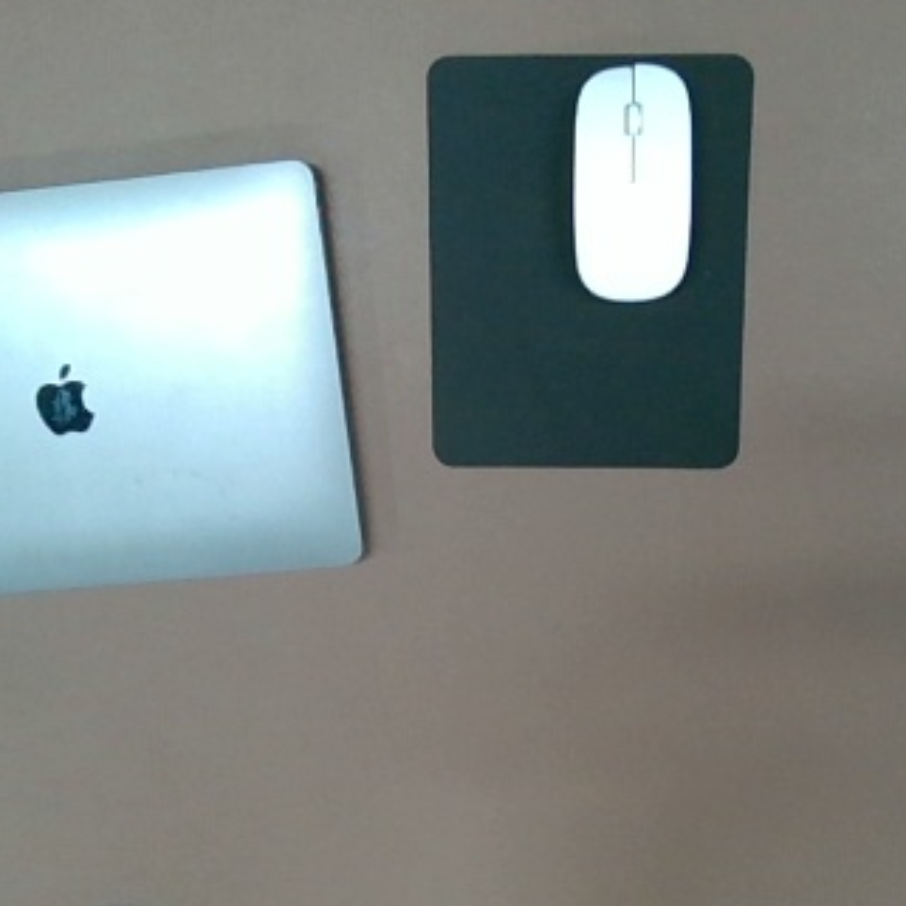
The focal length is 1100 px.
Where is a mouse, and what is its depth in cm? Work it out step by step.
Location: (633, 108)
Edges: (633, 66), (633, 300)
Span in pixels = 300 - 66 = 234 px
Real span ≈ 11.2 cm
Distance from the camera = focal length · real span / span in pixels = 1100 · 11.2 / 234 = 52.6 cm
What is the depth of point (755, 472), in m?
0.594
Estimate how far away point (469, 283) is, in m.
0.576
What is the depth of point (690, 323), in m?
0.577
